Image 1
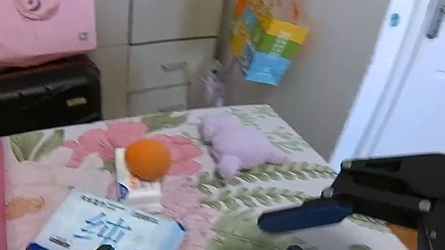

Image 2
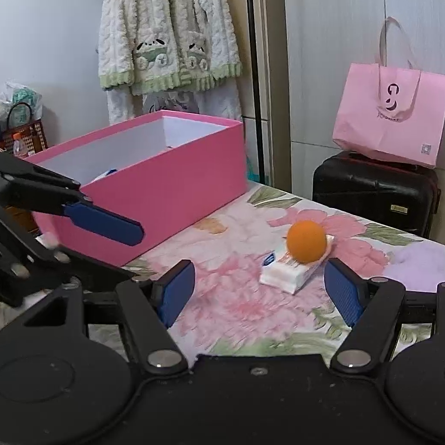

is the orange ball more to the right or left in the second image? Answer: Right.
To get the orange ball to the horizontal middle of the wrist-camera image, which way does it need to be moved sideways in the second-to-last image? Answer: Right.
